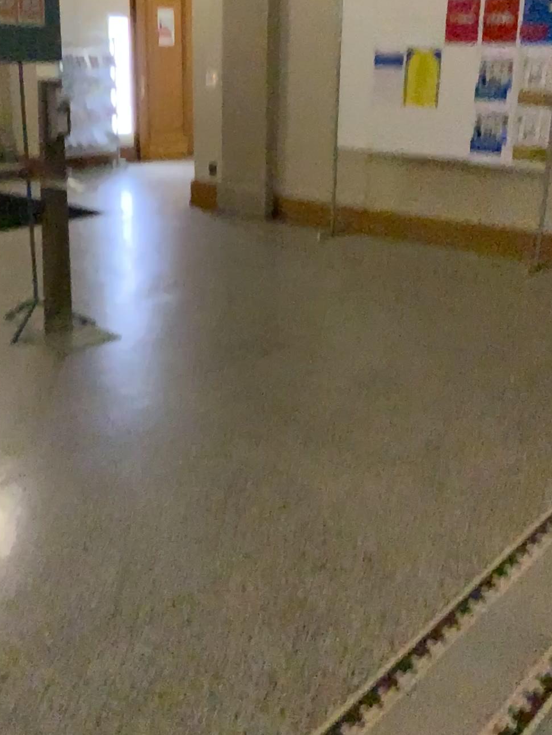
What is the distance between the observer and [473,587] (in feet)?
9.18

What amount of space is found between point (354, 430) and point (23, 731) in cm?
206

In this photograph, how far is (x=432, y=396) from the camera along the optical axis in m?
4.31

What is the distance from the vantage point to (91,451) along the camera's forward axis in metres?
3.66

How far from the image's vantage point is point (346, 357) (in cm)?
479

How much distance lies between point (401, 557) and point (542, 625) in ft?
1.64

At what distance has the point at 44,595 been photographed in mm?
2693

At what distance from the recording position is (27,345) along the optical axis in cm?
484

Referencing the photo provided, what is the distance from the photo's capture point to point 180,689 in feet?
7.63

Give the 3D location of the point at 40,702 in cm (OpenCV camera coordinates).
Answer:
(-57, 81, 227)

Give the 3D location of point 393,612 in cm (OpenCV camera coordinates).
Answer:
(34, 71, 267)

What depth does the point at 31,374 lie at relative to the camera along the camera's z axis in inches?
175

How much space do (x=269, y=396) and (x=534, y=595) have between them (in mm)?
1806

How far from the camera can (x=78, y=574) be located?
110 inches

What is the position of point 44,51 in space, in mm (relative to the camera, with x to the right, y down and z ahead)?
(-1199, -1635, 4626)
